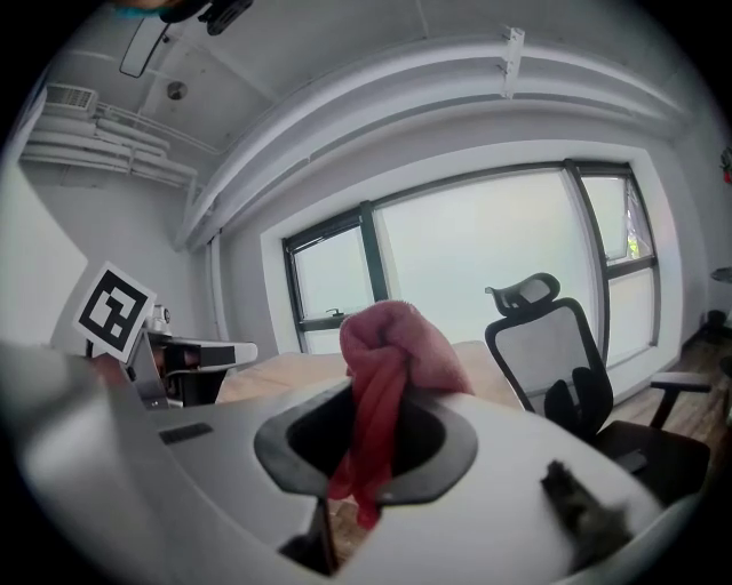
Prompt: Compute the depth of the cloth at (389, 354) in camera coordinates.
1. 31 millimetres 2. 62 millimetres 3. 87 millimetres 4. 44 millimetres
Response: 3

Prompt: Please compare point (412, 245) and point (373, 173) and say which is nearer to the camera.
1. point (412, 245) 2. point (373, 173)
Response: 2

Prompt: Point (293, 166) is how far from the camera?
1. 443 millimetres 2. 662 millimetres 3. 988 millimetres 4. 1477 millimetres
Response: 3

Prompt: Point (316, 137) or point (518, 271), which one's closer?
1. point (518, 271) 2. point (316, 137)
Response: 2

